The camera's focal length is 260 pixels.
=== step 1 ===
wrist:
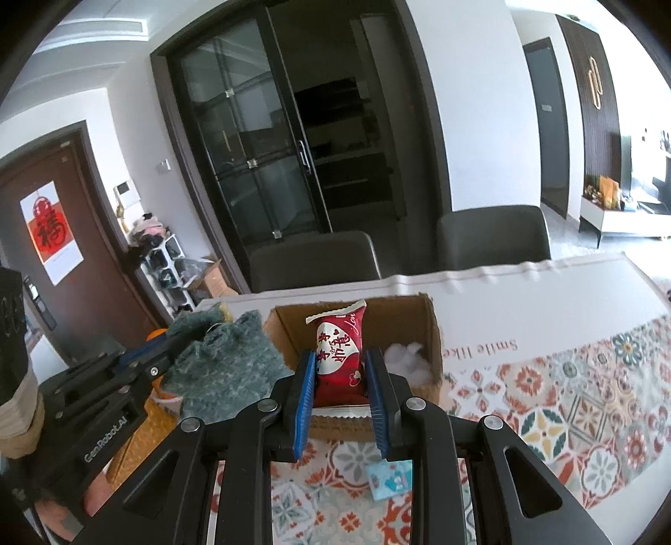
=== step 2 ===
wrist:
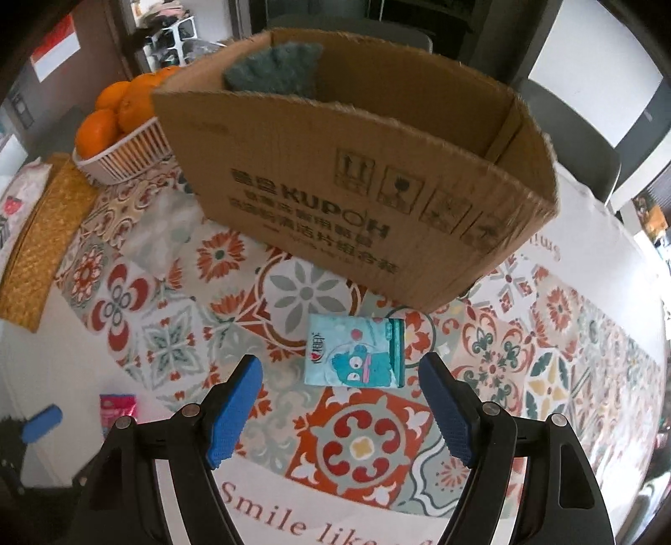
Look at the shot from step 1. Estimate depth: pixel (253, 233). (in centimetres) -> 170.1 cm
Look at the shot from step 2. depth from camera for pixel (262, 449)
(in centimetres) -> 17.1 cm
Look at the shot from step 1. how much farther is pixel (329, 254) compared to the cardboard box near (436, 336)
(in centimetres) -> 40.4 cm
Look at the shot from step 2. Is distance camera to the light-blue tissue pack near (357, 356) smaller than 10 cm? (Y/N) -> N
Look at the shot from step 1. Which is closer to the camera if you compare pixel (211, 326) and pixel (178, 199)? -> Pixel (211, 326)
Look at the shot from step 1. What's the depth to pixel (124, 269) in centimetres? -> 147.4 cm
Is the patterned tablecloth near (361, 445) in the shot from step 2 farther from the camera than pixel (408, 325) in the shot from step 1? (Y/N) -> N
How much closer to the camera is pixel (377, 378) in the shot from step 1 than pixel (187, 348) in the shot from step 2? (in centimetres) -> 10.2 cm
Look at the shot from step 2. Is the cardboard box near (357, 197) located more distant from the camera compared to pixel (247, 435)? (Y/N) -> N
